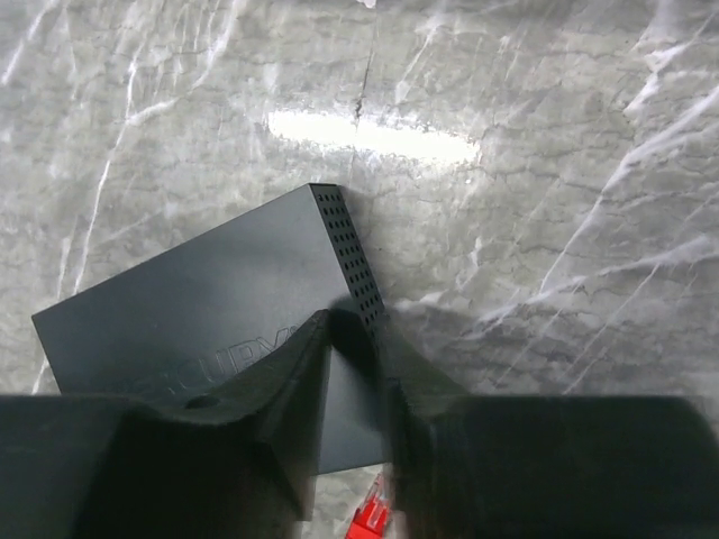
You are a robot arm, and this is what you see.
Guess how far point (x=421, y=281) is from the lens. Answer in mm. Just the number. 164
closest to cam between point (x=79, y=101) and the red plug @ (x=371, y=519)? red plug @ (x=371, y=519)
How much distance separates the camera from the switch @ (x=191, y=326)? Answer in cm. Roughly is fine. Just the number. 17
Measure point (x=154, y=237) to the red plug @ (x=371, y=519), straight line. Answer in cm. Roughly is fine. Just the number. 16
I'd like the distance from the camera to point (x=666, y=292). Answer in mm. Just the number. 138
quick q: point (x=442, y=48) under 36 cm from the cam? Yes.
